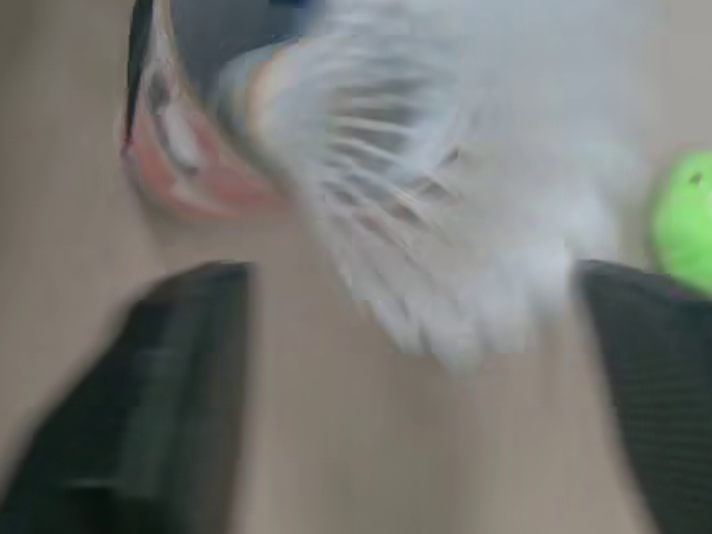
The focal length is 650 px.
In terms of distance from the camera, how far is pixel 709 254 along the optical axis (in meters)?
0.372

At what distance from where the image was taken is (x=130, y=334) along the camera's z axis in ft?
0.232

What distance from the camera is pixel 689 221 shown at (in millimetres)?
378

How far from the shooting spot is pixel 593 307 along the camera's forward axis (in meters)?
0.103

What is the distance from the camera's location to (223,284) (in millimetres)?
89

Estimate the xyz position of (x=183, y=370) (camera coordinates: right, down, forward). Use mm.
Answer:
(-18, 10, 67)

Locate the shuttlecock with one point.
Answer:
(470, 153)

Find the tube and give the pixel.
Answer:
(211,22)

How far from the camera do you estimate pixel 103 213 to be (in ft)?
0.802

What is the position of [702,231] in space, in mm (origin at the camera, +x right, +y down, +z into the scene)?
(201, -21, 374)

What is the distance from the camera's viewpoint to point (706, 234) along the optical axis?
1.223 ft

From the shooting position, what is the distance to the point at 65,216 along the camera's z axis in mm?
237
